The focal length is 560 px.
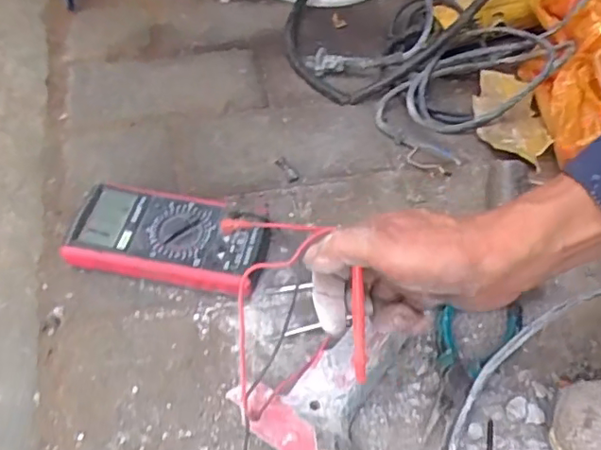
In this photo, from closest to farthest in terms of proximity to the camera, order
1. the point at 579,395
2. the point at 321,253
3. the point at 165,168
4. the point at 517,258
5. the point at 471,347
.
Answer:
the point at 517,258 → the point at 321,253 → the point at 579,395 → the point at 471,347 → the point at 165,168

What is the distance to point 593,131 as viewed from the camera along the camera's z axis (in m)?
0.55

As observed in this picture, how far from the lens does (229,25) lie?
824mm

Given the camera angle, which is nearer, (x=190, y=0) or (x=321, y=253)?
(x=321, y=253)

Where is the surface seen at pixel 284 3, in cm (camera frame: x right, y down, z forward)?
(-2.4, -33.8, 84.9)

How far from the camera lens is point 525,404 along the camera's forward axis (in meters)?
0.46

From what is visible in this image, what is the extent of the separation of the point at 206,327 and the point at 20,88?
0.42 metres

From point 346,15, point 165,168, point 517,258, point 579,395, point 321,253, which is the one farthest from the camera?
point 346,15

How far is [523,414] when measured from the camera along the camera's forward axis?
457 millimetres

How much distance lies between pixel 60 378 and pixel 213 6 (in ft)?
2.00

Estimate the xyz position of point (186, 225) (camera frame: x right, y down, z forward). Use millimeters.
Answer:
(-108, 0, 526)

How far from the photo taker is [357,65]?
70.5 centimetres

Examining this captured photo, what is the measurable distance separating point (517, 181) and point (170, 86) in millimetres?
431

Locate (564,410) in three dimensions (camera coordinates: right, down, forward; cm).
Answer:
(20.1, 14.1, 42.4)

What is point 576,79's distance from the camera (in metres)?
0.64

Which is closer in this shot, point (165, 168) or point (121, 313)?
point (121, 313)

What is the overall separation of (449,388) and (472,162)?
28.8 cm

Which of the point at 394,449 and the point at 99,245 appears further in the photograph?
the point at 99,245

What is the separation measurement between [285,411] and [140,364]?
138 millimetres

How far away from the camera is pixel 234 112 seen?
684mm

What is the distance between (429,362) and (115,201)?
332 millimetres

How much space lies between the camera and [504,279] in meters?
0.32

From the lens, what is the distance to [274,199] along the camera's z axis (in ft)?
1.95
